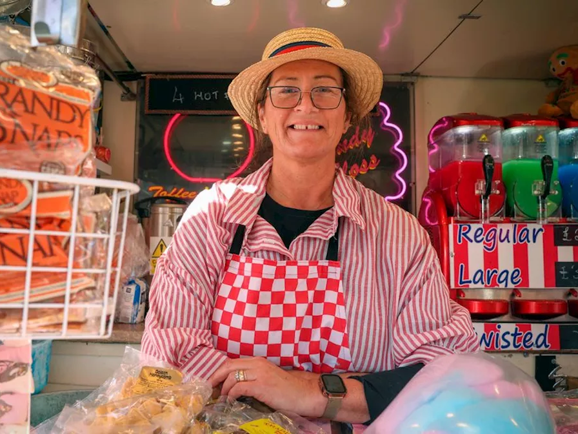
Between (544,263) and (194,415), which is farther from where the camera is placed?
(544,263)

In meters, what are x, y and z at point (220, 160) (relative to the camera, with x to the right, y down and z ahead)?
(-0.49, -0.40, 3.59)

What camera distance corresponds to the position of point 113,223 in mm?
468

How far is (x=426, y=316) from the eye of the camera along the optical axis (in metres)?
1.46

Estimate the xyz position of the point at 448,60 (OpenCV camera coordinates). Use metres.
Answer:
(1.05, -1.05, 3.51)

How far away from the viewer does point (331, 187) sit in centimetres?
170

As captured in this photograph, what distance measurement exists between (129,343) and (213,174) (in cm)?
139

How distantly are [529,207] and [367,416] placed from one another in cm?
204

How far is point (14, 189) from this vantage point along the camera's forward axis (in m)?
0.42

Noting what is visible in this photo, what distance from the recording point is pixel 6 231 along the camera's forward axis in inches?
16.1

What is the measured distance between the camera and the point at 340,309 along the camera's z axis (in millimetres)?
1473

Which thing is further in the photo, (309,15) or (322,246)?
(309,15)

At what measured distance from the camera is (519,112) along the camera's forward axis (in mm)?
3872

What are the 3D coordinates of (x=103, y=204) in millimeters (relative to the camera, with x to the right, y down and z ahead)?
(-177, -12, 469)

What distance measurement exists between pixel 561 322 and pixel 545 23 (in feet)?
5.40

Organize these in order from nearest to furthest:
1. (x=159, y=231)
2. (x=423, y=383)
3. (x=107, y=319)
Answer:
(x=107, y=319) → (x=423, y=383) → (x=159, y=231)

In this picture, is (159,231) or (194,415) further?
(159,231)

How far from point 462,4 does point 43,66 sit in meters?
2.63

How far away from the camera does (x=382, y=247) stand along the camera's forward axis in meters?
1.55

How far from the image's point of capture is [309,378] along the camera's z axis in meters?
1.26

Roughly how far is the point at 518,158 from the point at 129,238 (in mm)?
2290

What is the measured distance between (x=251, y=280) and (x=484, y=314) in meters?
1.75

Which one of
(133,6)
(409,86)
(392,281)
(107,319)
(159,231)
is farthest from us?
(409,86)
